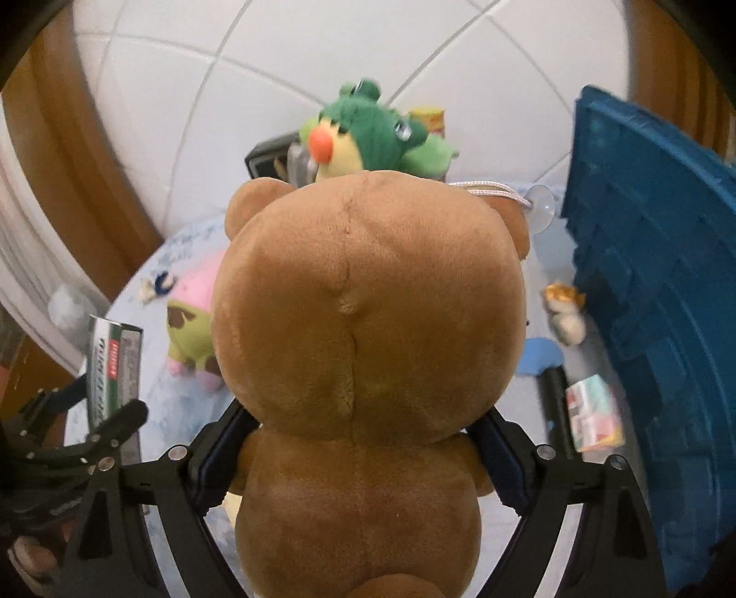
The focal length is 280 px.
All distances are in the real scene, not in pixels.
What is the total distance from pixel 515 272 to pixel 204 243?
732 millimetres

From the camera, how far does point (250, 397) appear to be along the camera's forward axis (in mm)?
77

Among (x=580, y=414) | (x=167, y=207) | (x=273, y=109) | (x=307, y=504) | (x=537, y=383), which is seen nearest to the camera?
(x=307, y=504)

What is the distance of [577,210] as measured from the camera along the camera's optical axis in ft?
0.827

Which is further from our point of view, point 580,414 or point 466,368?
point 580,414

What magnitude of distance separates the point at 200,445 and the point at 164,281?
603 millimetres

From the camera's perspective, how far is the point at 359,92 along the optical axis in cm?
25.1

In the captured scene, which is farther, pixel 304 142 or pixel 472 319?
pixel 304 142

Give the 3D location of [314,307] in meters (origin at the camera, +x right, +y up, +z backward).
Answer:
(-0.012, 0.002, -0.069)

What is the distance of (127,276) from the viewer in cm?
74.4

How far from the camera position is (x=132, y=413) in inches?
4.96

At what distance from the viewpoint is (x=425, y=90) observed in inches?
17.98

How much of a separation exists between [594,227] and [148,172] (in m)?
1.025

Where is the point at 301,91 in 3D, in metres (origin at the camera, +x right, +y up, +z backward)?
(-0.135, 0.488, -0.469)

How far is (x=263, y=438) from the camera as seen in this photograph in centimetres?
8.6

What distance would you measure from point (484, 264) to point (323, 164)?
0.917 feet

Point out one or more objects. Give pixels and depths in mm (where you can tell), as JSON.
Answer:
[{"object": "brown teddy bear", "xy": [368, 331], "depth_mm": 70}, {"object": "small pastel box", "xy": [593, 414], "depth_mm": 184}, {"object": "blue container", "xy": [652, 285]}]

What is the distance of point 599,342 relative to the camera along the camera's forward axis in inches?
11.30
